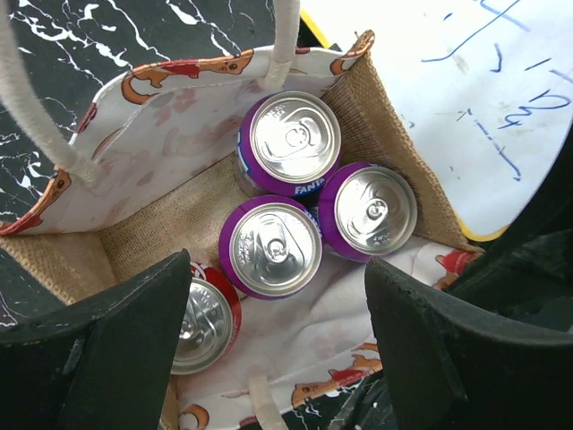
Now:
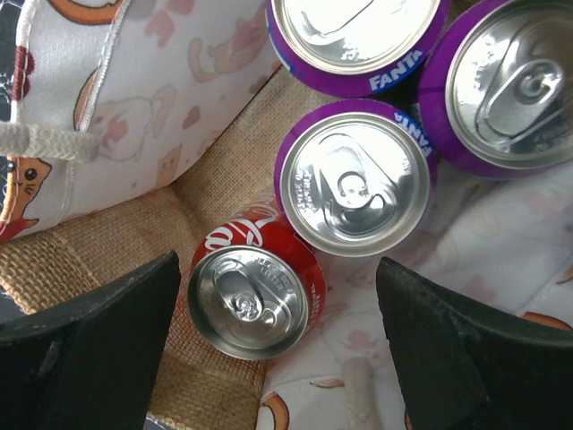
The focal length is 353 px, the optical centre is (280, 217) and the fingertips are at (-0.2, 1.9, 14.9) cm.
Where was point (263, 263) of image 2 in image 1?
[204, 294]
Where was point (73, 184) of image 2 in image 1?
[69, 203]
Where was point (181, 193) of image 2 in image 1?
[104, 241]
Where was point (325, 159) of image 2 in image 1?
[262, 228]
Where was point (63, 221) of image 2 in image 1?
[45, 232]
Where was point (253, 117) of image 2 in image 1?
[187, 193]
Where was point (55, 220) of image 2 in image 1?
[45, 228]
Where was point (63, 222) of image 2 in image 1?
[44, 233]
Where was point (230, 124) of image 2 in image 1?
[167, 194]
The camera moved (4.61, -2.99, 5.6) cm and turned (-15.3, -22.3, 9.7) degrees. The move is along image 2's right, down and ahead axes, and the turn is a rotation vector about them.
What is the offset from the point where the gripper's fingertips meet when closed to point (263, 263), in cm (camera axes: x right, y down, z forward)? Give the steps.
Match in image 1: (204, 294)
Lens distortion: small
Corrected for the turn = (204, 294) rotated by (15.3, 22.3, -9.7) degrees = (349, 197)
Parallax in x = 349 − 263 = 86 px
Pixels from centre = 349 − 280 = 69 px
Depth = (focal length × move right − pixels from centre × move ahead) / parallax = (353 × 4.61 − 69 × 5.6) / 86 = (1627.33 − 386.4) / 86 = 1240.93 / 86 = 14.4 cm
Right of the camera = (x − centre x) × depth / focal length = (263 − 280) × 14.4 / 353 = -0.7 cm
Down from the camera = (y − centre y) × depth / focal length = (263 − 217) × 14.4 / 353 = 1.9 cm
Offset = (right, down, depth) − fingertips = (-0.7, 1.9, 14.4) − (-0.2, 1.9, 14.9) = (-0.5, 0.0, -0.5) cm
Would the fingertips close on that exact spot? yes
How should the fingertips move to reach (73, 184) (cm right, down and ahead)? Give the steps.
Match in image 1: (69, 203)
Lens distortion: small
Corrected for the turn = (69, 203) rotated by (15.3, 22.3, -9.7) degrees = (216, 135)
Parallax in x = 216 − 73 = 143 px
Pixels from centre = 216 − 280 = -64 px
Depth = (focal length × move right − pixels from centre × move ahead) / parallax = (353 × 4.61 − (-64) × 5.6) / 143 = (1627.33 − (-358.4)) / 143 = 1985.73 / 143 = 13.9 cm
Right of the camera = (x − centre x) × depth / focal length = (73 − 280) × 13.9 / 353 = -8.2 cm
Down from the camera = (y − centre y) × depth / focal length = (184 − 217) × 13.9 / 353 = -1.3 cm
Offset = (right, down, depth) − fingertips = (-8.2, -1.3, 13.9) − (-0.2, 1.9, 14.9) = (-8.0, -3.2, -1.0) cm
Would the fingertips close on that exact spot? no
